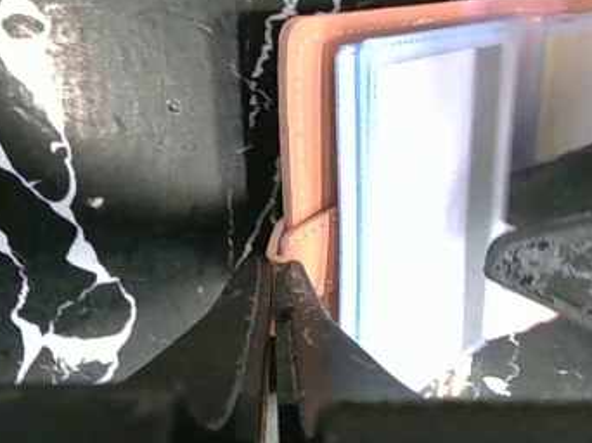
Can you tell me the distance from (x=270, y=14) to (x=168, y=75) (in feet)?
0.089

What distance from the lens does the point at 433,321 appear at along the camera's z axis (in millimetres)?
183

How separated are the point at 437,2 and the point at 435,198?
5.0 cm

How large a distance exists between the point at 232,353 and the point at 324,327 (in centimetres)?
1.7

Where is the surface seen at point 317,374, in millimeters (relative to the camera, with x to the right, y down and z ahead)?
(3, 19, 85)

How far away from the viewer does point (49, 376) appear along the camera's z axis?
0.145 m

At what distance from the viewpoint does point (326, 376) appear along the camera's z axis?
0.277 ft

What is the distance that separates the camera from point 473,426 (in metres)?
0.034

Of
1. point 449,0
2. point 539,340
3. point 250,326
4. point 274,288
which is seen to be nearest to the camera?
point 250,326

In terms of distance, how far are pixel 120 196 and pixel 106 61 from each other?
1.11 inches

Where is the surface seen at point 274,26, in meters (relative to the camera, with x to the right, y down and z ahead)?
(-0.005, -0.043, 0.148)

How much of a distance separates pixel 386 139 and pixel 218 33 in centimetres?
4.5

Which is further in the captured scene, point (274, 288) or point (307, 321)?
point (274, 288)

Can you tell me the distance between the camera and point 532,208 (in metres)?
0.189

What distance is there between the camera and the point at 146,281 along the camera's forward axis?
150mm

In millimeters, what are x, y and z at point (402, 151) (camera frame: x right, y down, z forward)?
(25, -17, 159)

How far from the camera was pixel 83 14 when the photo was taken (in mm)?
127

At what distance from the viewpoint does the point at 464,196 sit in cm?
17.8

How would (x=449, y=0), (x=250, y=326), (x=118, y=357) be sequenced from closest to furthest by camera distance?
1. (x=250, y=326)
2. (x=118, y=357)
3. (x=449, y=0)

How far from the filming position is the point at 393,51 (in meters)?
0.150

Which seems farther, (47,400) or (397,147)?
(397,147)

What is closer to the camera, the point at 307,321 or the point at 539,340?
the point at 307,321

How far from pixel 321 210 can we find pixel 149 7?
0.189ft
